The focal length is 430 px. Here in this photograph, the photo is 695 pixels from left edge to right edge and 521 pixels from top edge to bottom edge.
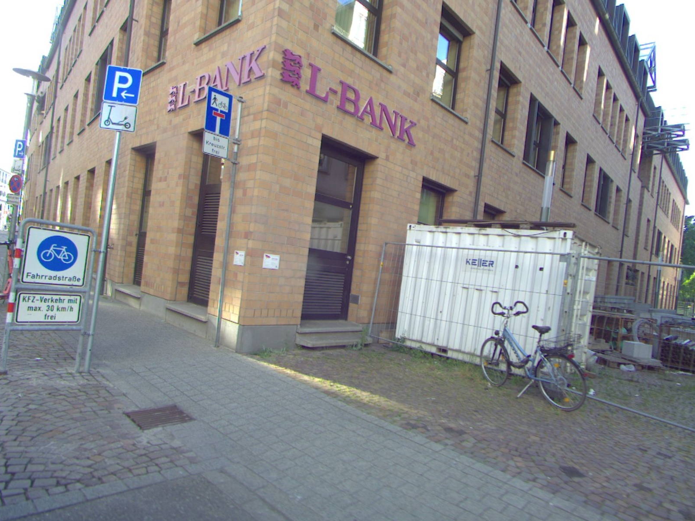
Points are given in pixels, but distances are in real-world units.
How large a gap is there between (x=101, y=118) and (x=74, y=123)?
709 inches

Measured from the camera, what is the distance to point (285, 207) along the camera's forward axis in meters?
6.84

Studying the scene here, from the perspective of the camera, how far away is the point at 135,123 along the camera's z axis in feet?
16.9

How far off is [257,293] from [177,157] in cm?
374

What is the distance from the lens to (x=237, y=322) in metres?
6.61

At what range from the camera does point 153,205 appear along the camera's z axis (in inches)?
366

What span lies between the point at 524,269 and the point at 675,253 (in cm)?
4918

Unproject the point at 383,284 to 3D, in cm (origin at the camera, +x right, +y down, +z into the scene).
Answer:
(74, 47, 863)

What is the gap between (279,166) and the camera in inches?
263

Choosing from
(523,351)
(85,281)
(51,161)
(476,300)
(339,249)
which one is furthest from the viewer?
(51,161)

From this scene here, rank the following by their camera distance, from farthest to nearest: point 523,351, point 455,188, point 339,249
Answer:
point 455,188, point 339,249, point 523,351

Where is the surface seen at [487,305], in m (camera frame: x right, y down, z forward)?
(2.38, 0.73, 7.21)

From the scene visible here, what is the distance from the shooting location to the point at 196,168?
8.52 metres

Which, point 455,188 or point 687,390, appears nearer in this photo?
point 687,390

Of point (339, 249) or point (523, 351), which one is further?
point (339, 249)

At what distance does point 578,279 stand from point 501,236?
4.44ft

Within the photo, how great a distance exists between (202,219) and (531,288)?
6.12 m

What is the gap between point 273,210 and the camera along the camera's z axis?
6.69 meters

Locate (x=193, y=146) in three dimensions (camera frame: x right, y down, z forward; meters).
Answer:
(-2.97, -2.11, 8.42)

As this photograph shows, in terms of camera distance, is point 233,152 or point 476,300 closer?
point 233,152

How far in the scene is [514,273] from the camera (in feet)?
23.0

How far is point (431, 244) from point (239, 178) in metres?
3.64

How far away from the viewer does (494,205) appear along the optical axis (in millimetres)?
11961
